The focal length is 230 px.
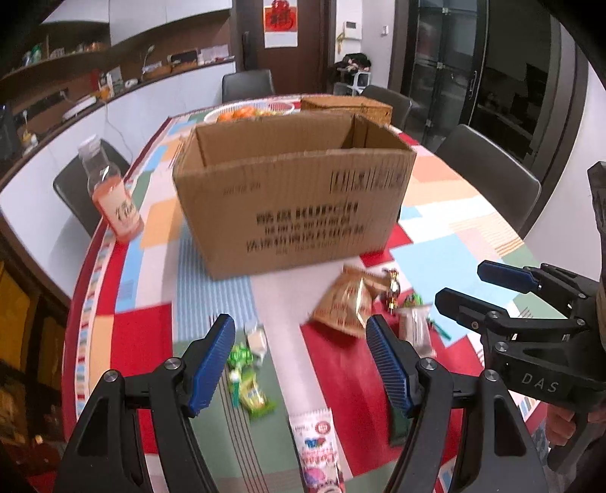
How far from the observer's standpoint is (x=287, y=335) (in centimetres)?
23.7

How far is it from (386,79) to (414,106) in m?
0.350

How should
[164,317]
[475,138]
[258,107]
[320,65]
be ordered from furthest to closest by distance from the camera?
[320,65] > [258,107] > [475,138] > [164,317]

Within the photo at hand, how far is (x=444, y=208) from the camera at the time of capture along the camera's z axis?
1.256ft

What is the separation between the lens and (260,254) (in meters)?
0.256

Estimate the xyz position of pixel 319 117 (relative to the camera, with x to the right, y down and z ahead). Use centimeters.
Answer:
(2.6, -19.4, 28.0)

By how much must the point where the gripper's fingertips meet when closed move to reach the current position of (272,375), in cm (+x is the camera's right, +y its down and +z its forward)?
(-2.8, 8.1, 7.9)

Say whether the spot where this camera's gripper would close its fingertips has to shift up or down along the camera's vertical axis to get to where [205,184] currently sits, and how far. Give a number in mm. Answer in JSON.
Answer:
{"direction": "up", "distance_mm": 95}

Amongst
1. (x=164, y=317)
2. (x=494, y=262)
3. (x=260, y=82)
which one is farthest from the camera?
(x=260, y=82)

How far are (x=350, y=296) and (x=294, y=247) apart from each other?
8.2cm

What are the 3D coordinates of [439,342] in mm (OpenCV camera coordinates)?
(162, 98, 223)

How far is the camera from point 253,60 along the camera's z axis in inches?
64.20

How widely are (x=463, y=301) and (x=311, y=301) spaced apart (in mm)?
175

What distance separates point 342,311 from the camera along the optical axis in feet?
0.745

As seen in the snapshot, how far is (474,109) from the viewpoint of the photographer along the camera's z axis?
0.933m

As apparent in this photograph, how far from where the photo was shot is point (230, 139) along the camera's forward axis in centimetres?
27.6

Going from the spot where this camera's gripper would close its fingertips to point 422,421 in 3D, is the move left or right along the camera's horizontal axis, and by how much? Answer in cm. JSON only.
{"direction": "right", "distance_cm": 3.5}

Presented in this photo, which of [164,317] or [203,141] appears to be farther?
[203,141]

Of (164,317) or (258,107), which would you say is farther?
(258,107)

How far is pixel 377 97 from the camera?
78.8 cm

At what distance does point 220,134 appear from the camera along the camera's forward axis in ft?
0.876

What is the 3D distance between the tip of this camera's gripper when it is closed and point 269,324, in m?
0.125

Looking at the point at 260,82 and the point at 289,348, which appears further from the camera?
the point at 260,82

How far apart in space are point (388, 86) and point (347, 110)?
62.84 inches

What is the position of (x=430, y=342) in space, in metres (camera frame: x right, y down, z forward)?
(0.136, 0.088, 0.206)

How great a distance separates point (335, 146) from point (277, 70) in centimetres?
229.9

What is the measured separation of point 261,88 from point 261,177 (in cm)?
166.3
